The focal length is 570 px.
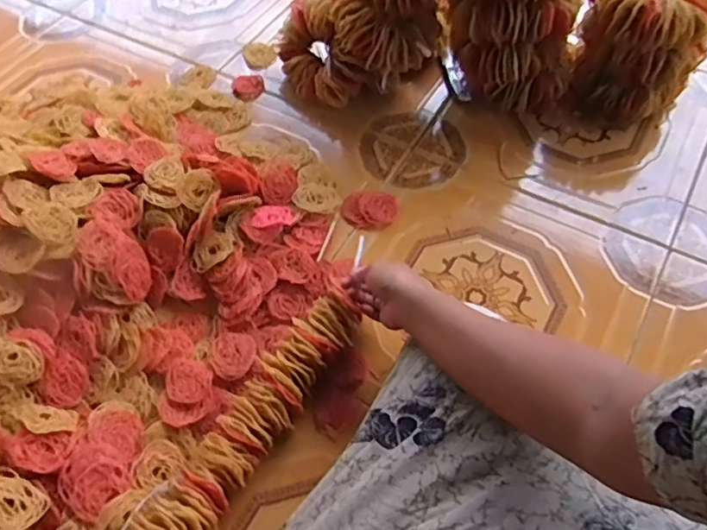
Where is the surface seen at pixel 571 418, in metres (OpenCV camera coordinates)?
(0.166, 0.116, 0.432)

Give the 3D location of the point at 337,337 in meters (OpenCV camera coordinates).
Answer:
(-0.019, 0.087, 0.680)

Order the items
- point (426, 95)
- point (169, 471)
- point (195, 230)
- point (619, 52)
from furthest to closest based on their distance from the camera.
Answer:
point (426, 95)
point (619, 52)
point (195, 230)
point (169, 471)

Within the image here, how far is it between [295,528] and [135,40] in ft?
3.23

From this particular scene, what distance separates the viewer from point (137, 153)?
2.658 ft

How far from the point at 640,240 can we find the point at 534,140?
246 millimetres

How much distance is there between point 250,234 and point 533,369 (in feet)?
1.48

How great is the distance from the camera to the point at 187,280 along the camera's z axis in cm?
76.5

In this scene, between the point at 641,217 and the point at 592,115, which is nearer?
the point at 641,217

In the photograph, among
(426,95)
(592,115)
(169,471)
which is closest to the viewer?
(169,471)

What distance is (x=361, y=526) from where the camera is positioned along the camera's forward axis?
501 millimetres

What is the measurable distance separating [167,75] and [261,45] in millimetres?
183

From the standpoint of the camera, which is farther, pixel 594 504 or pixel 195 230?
pixel 195 230

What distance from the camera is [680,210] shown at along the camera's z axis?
0.81m

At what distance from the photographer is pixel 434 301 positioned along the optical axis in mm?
576

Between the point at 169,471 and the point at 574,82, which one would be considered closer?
the point at 169,471

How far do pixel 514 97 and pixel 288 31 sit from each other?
393mm

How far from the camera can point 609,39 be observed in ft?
2.73

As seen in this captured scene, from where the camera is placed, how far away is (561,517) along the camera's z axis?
0.48 meters

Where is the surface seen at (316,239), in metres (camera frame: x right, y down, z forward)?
(-0.053, -0.036, 0.803)

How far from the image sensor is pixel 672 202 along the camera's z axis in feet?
2.69

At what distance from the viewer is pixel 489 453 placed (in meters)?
0.51

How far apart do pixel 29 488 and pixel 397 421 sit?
380 mm
